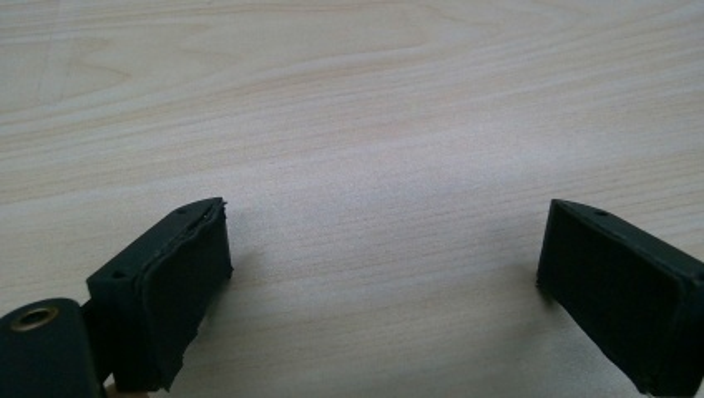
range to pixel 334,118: 0.13 metres
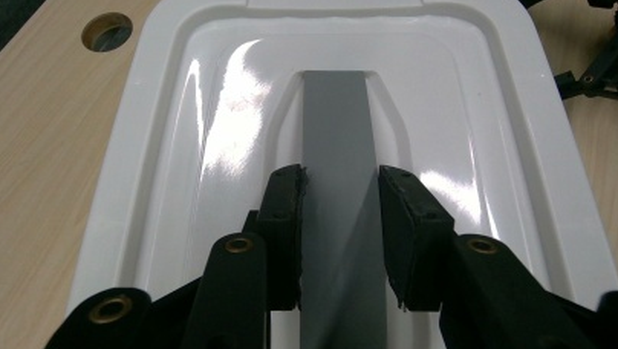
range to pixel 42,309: 0.23 metres
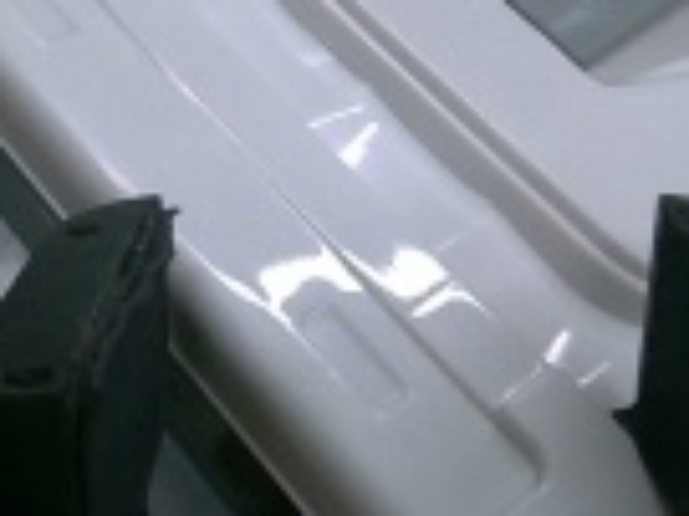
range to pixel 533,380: 0.11 metres
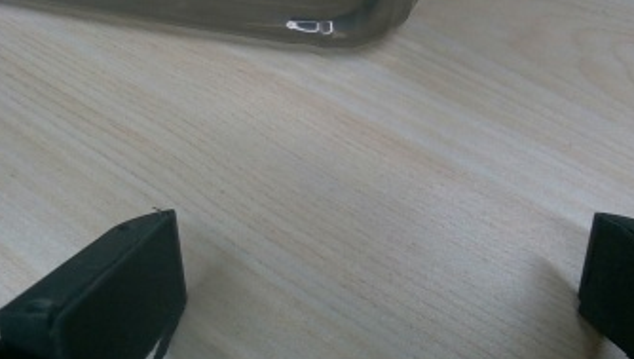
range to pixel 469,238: 0.10 metres
